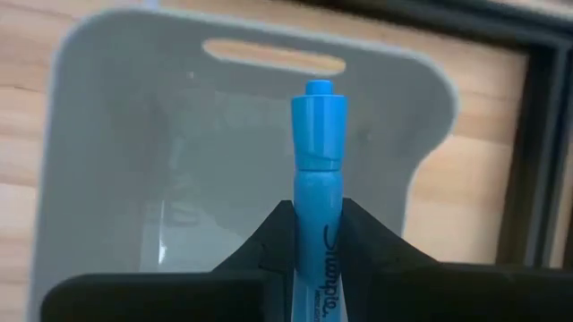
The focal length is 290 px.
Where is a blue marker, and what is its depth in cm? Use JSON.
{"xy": [315, 153], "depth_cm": 8.8}
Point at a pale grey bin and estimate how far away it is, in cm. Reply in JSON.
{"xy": [106, 179], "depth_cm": 12.6}
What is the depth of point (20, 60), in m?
0.16
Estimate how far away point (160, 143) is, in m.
0.17
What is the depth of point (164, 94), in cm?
16.6
